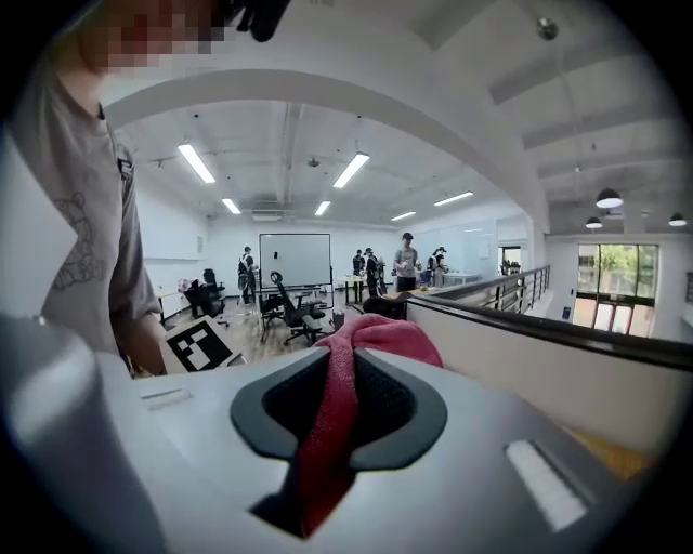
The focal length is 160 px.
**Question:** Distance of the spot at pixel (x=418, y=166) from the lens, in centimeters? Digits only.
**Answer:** 346.1

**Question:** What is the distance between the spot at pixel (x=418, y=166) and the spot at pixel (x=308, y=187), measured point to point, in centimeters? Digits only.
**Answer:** 316.4

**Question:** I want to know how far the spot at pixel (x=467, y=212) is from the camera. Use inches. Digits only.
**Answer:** 166.6

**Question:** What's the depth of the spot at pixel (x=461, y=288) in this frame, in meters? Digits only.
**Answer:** 1.071

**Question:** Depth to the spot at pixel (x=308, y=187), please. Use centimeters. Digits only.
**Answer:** 460.4

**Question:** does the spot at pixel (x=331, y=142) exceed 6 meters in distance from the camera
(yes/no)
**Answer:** no

